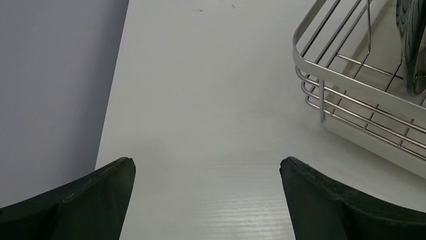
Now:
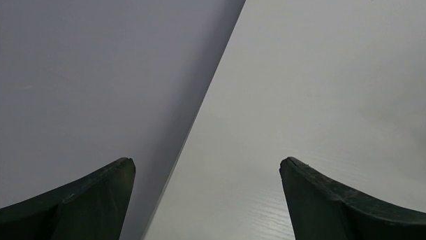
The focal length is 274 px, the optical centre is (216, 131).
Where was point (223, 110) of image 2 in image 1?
[121, 144]
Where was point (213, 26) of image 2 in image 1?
[94, 62]
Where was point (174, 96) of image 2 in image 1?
[65, 143]
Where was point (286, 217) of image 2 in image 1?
[202, 233]
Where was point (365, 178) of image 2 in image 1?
[263, 173]
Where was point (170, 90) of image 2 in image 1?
[59, 139]
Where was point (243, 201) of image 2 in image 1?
[159, 231]
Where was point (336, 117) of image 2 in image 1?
[227, 123]
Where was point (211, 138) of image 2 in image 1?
hidden
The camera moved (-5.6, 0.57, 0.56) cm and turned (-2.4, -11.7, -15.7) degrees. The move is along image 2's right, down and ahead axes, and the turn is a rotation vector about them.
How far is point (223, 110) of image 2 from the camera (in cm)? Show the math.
Same point in image 1: (121, 144)
Lens distortion: small
With the camera's turn undone = (121, 144) rotated by (2.4, 11.7, 15.7) degrees = (181, 115)
Shift in x = 181 - 223 = -42 px
Pixels from centre = 181 - 216 = -35 px
Depth = (focal length · move right - pixels from centre · move ahead) / shift = (274 · (-5.6) - (-35) · 0.56) / (-42) = (-1534.4 - (-19.6)) / (-42) = -1514.8 / (-42) = 36.1 cm
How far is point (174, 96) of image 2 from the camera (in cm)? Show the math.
Same point in image 1: (65, 143)
Lens distortion: small
With the camera's turn undone = (65, 143) rotated by (2.4, 11.7, 15.7) degrees = (134, 100)
Shift in x = 134 - 174 = -40 px
Pixels from centre = 134 - 216 = -82 px
Depth = (focal length · move right - pixels from centre · move ahead) / shift = (274 · (-5.6) - (-82) · 0.56) / (-40) = (-1534.4 - (-45.92)) / (-40) = -1488.48 / (-40) = 37.2 cm
